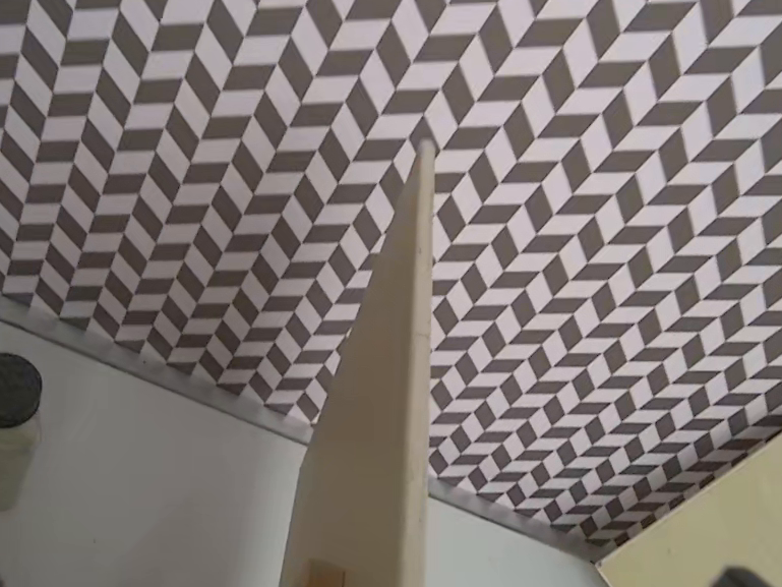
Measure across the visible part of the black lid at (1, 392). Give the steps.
Actual size ≈ 4.6 cm
Endpoints: (1, 353), (1, 427)
Apparent size = 427 - 353 = 74 px
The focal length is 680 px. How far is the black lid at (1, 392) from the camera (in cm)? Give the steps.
Depth = focal length × actual size / apparent size = 680 × 4.6 / 74 = 42.3 cm
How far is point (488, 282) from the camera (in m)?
0.539
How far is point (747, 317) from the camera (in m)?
0.543
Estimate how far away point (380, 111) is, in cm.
45.8
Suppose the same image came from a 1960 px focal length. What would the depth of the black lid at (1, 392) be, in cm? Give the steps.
Depth = focal length × actual size / apparent size = 1960 × 4.6 / 74 = 121.8 cm
